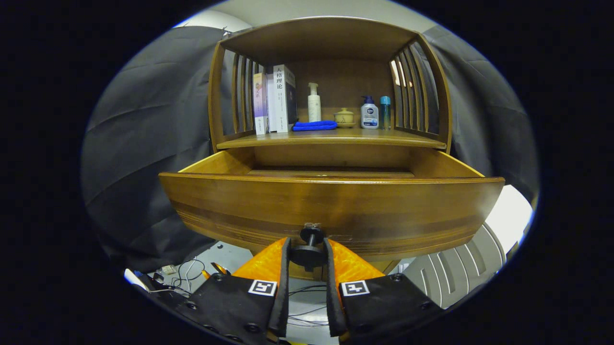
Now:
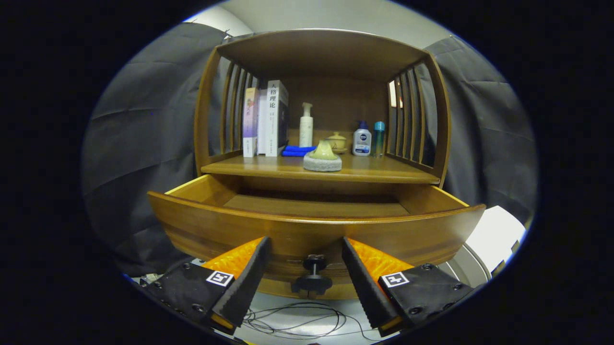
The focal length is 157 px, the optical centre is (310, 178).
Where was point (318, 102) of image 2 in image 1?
[324, 84]
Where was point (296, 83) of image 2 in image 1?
[301, 67]
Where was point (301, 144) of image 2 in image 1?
[310, 120]
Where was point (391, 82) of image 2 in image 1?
[392, 61]
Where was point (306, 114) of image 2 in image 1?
[313, 93]
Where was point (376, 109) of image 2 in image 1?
[381, 86]
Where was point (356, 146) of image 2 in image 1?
[364, 120]
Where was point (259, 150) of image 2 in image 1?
[270, 128]
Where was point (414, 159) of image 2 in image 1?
[421, 129]
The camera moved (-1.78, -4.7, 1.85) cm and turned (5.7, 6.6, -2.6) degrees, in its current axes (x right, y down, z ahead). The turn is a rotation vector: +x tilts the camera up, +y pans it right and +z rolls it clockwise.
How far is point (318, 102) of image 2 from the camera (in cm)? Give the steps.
Same point in image 1: (324, 84)
Lens distortion: too large to triangulate
Depth by eye: about 54.9 cm
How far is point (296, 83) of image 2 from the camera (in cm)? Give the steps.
Same point in image 1: (301, 67)
Lens distortion: too large to triangulate
Depth by eye: about 52.4 cm
